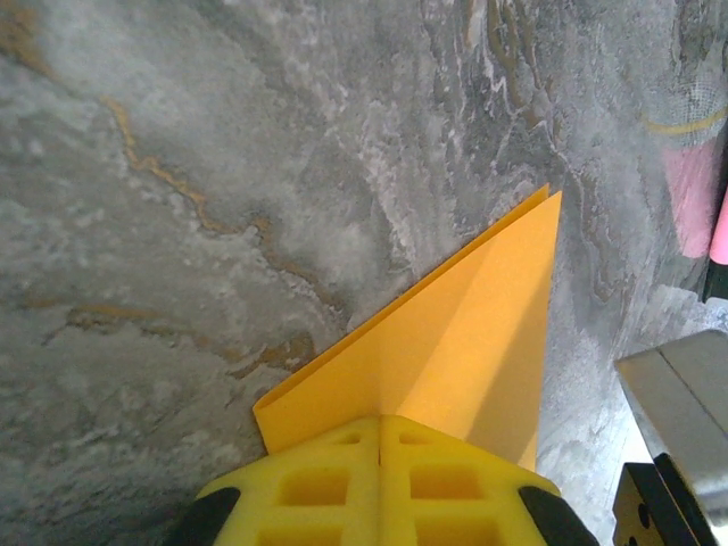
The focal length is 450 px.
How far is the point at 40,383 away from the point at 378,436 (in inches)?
2.03

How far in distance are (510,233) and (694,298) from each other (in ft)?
1.29

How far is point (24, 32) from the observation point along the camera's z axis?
3.9cm

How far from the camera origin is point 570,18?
107mm

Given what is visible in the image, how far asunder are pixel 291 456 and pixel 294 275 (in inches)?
1.18

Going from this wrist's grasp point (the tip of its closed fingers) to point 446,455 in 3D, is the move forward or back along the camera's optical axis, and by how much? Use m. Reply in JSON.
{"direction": "back", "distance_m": 0.021}

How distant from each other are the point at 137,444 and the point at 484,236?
0.08 meters

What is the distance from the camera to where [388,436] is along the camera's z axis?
0.08m

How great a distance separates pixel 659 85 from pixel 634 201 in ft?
0.15

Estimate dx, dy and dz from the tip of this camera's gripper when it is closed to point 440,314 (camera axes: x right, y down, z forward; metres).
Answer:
(0.015, -0.026, 0.007)

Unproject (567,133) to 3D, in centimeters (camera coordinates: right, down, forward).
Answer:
(5.4, -3.8, 12.2)

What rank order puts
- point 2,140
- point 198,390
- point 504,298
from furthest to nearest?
1. point 504,298
2. point 198,390
3. point 2,140

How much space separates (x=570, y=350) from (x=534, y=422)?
3.3 centimetres

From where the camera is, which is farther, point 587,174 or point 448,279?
point 587,174

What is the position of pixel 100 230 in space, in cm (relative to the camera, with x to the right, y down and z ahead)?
(-2.9, -0.5, 4.7)

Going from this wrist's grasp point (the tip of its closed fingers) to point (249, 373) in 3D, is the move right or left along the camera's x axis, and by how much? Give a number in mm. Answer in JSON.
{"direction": "left", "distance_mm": 19}

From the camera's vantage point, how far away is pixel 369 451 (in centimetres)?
7.3

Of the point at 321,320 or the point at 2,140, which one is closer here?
the point at 2,140

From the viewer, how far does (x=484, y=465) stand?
0.07 m

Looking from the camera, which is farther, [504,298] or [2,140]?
[504,298]

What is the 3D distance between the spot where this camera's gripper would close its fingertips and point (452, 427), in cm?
3.4

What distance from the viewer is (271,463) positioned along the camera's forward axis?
2.75 inches

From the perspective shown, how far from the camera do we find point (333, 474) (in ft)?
0.23

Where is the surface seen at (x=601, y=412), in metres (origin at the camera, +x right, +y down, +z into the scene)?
(0.131, 0.079, 0.251)

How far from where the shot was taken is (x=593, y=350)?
202mm

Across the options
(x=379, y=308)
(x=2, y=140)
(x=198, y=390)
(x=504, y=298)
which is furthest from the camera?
(x=504, y=298)

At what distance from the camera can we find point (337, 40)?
0.203 ft
